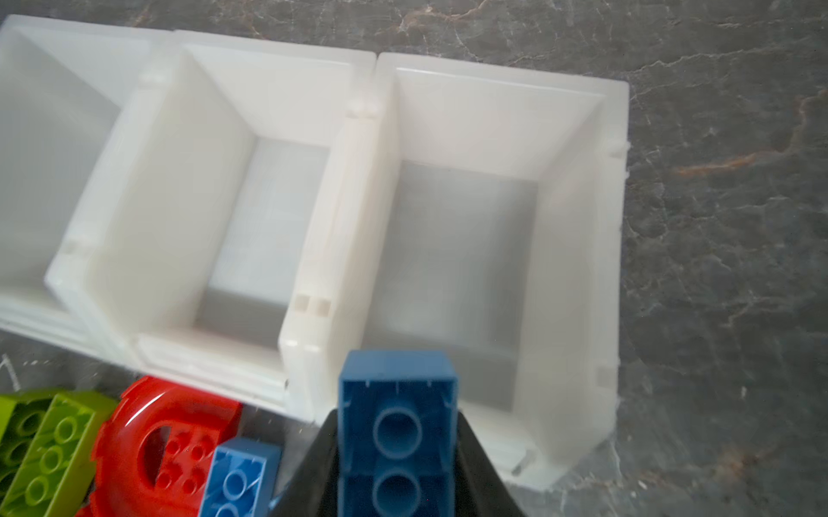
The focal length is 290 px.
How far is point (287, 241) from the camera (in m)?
0.212
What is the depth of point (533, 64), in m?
0.234
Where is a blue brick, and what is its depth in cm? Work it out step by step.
Position in the image: (397, 384)
Endpoints: (337, 433), (456, 435)
Size in the image = √((456 − 337)² + (435 − 433)²) = 119 px
Actual size ≈ 2.9 cm
Distance from the camera = focal length × actual size / size in the image = 290 × 2.9 / 119 = 7.1 cm
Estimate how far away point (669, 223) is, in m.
0.195
